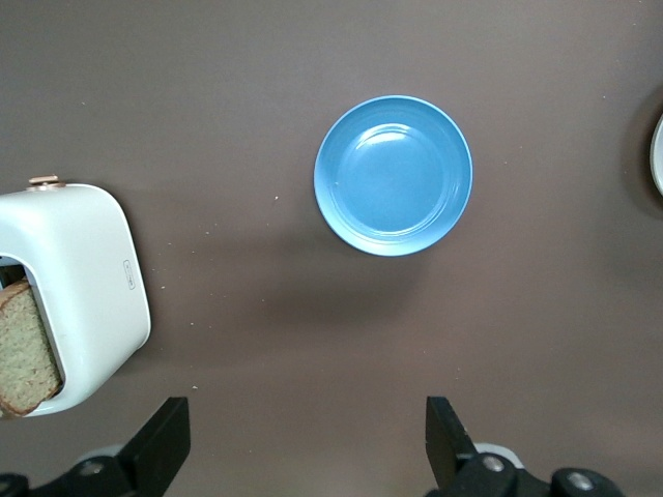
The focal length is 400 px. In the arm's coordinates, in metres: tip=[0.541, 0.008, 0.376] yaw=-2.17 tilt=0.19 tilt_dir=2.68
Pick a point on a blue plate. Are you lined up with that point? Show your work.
Blue plate: at (392, 178)
Going straight down, the gripper lands at: (319, 221)
Offset right in the image ≈ 0.095 m
Offset up in the image ≈ 0.055 m
Image right, in the arm's axes = (cos(yaw), sin(yaw)) = (cos(-2.17), sin(-2.17)) = (-0.564, -0.826)
Image up, in the arm's axes = (-sin(yaw), cos(yaw)) = (0.826, -0.564)
Move = offset right × image right + offset up × image up = 0.095 × (-0.564, -0.826) + 0.055 × (0.826, -0.564) = (-0.008, -0.109) m
New position = tip + move = (0.541, 0.008) + (-0.008, -0.109) = (0.533, -0.101) m
Distance to move = √((-0.008)² + (-0.109)²) = 0.109 m
Lined up (within 0.02 m)? 0.109 ≥ 0.02, so no
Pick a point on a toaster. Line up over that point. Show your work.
Toaster: at (65, 235)
Going straight down, the gripper lands at: (319, 221)
Offset right in the image ≈ -0.248 m
Offset up in the image ≈ 0.019 m (measured parallel to the ground, though from here the point appears below the landing spot)
Image right, in the arm's axes = (cos(yaw), sin(yaw)) = (cos(-2.17), sin(-2.17)) = (-0.564, -0.826)
Image up, in the arm's axes = (-sin(yaw), cos(yaw)) = (0.826, -0.564)
Move = offset right × image right + offset up × image up = -0.248 × (-0.564, -0.826) + 0.019 × (0.826, -0.564) = (0.156, 0.194) m
New position = tip + move = (0.541, 0.008) + (0.156, 0.194) = (0.697, 0.202) m
Distance to move = √(0.156² + 0.194²) = 0.249 m
Lined up before the move (within 0.02 m)? 0.249 ≥ 0.02, so no
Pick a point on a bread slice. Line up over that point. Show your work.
Bread slice: at (31, 380)
Going straight down, the gripper lands at: (319, 221)
Offset right in the image ≈ -0.267 m
Offset up in the image ≈ -0.105 m
Image right, in the arm's axes = (cos(yaw), sin(yaw)) = (cos(-2.17), sin(-2.17)) = (-0.564, -0.826)
Image up, in the arm's axes = (-sin(yaw), cos(yaw)) = (0.826, -0.564)
Move = offset right × image right + offset up × image up = -0.267 × (-0.564, -0.826) + (-0.105) × (0.826, -0.564) = (0.064, 0.280) m
New position = tip + move = (0.541, 0.008) + (0.064, 0.280) = (0.605, 0.288) m
Distance to move = √(0.064² + 0.280²) = 0.287 m
Lined up before the move (within 0.02 m)? 0.287 ≥ 0.02, so no
